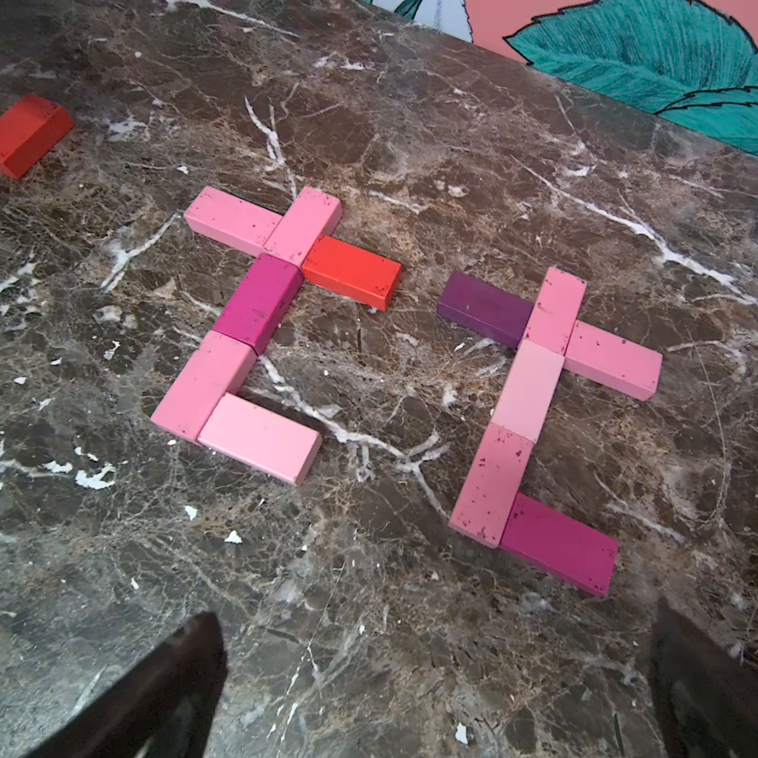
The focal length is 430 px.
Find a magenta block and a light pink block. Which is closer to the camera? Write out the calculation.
Magenta block: at (567, 548), depth ~ 23.0 cm
Light pink block: at (613, 361), depth ~ 27.5 cm
Depths: 23.0 < 27.5
Answer: magenta block
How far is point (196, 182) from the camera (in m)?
0.32
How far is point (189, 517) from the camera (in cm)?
23.4
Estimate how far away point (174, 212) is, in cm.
30.6
